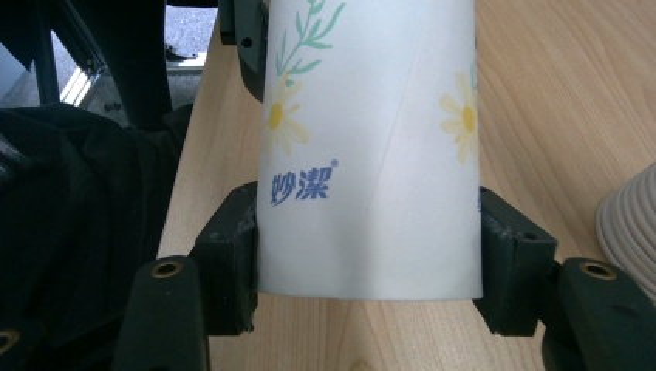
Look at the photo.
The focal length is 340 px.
the cup wall at <372, 155> depth estimate	0.067 metres
the point at <386, 57> camera depth	0.068 metres
measured depth of the point at <212, 59>	0.270 metres
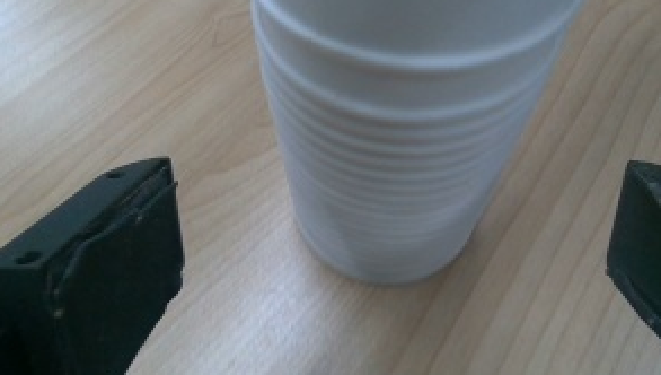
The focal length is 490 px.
the cups at <407, 143> depth estimate	0.103 metres
the point at <335, 206> camera depth	0.137 metres
measured depth of the point at <98, 238>	0.074 metres
